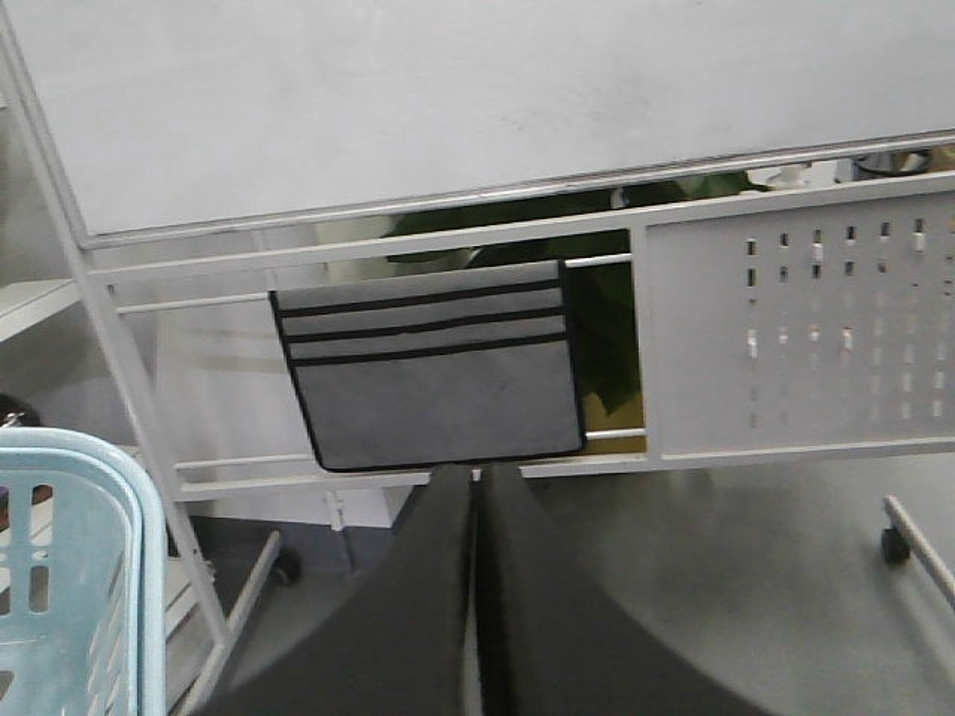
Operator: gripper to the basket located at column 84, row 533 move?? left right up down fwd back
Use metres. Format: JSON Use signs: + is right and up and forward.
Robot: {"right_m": -0.166, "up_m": -0.123, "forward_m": 0.168}
